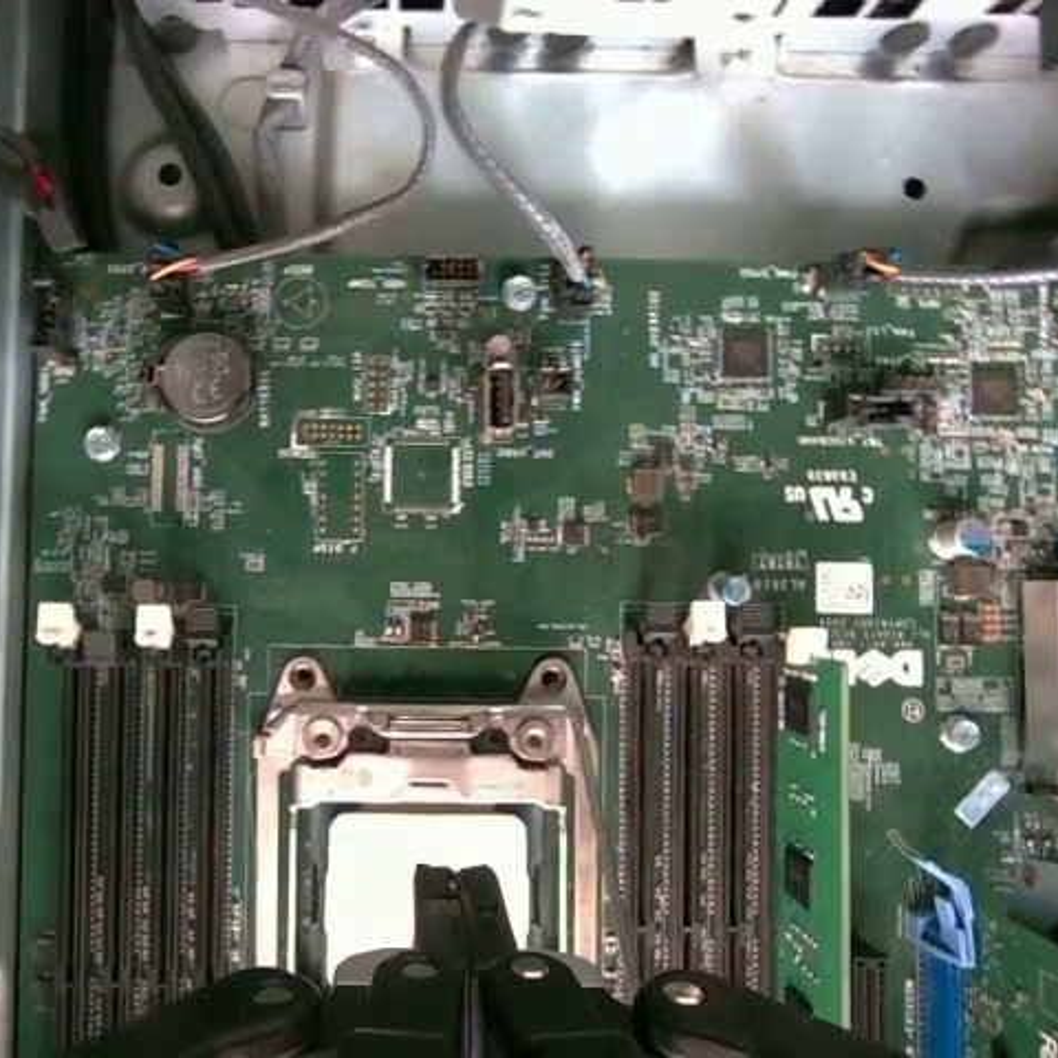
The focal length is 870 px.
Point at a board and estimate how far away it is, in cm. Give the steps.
Position in the image: (459, 490)
Endpoints: (29, 656), (1017, 656)
Size in the image = 1017 - 29 = 988 px
Actual size ~ 22.3 cm
Distance = focal length * actual size / size in the image = 870 * 22.3 / 988 = 19.6 cm
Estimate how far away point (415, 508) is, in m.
0.196
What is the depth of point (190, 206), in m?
0.213
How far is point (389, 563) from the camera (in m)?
0.196
